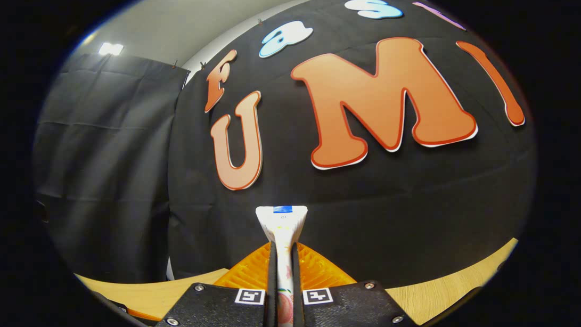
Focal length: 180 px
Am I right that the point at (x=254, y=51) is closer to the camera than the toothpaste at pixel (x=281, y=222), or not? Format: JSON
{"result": false}

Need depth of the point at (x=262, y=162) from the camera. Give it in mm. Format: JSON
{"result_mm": 447}

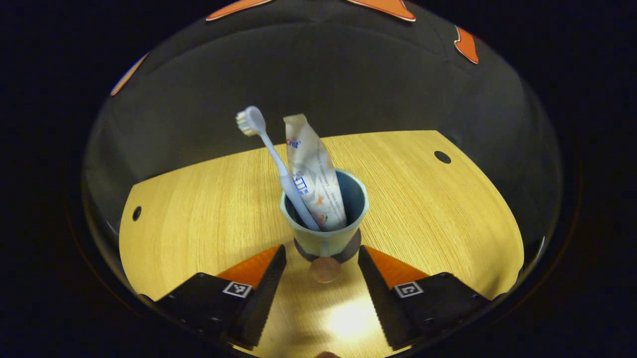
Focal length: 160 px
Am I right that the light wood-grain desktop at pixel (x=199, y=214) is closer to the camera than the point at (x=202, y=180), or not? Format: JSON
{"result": true}

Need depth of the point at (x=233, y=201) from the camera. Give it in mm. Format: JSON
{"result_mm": 304}

